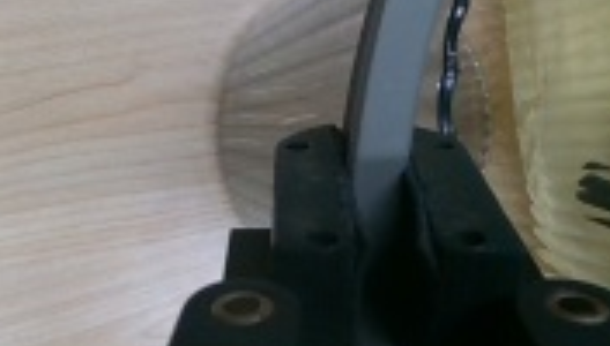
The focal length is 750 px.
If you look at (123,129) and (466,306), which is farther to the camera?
(123,129)

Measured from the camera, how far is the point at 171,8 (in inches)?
14.86

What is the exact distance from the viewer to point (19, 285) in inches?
14.15

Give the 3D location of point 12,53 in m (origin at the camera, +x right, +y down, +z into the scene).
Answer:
(-0.139, -0.057, 0.351)

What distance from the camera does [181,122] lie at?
0.383 m

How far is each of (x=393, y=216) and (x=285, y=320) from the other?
0.029 m

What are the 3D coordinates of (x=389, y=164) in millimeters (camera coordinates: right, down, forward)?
(11, -1, 95)

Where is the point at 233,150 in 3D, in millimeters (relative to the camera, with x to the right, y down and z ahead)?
(-35, -11, 363)

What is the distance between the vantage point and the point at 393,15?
9.1 centimetres

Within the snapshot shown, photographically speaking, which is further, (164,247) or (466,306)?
(164,247)

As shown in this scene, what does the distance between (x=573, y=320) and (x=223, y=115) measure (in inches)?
12.48

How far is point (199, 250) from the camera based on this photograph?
15.37 inches

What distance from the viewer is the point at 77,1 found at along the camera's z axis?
0.361m

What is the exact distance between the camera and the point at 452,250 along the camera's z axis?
0.077 meters

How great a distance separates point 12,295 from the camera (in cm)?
35.9

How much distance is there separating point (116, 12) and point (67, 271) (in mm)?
130

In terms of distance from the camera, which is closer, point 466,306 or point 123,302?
point 466,306

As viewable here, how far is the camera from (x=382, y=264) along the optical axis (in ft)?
0.314

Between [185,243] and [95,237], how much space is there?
0.046m

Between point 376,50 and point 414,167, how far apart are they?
0.62 inches
